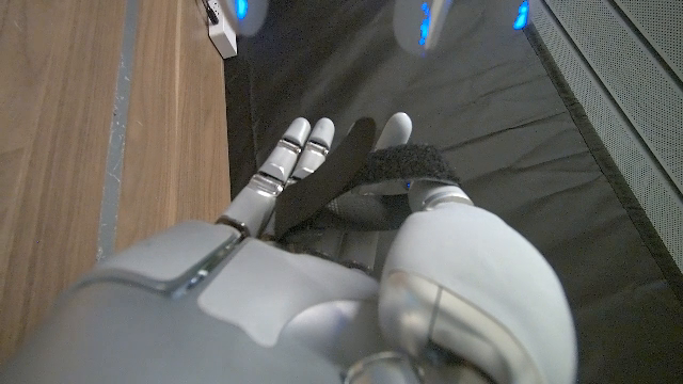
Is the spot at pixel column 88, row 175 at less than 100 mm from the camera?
no
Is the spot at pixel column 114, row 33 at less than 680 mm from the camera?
yes
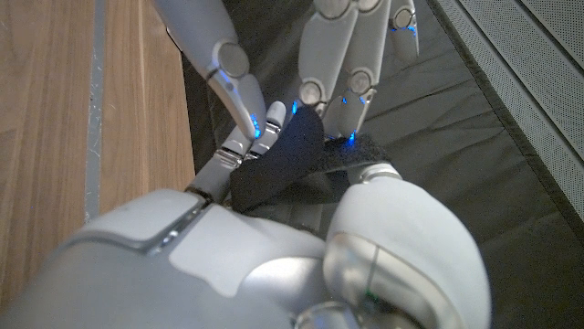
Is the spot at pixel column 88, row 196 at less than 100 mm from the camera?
no
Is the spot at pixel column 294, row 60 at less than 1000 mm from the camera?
yes
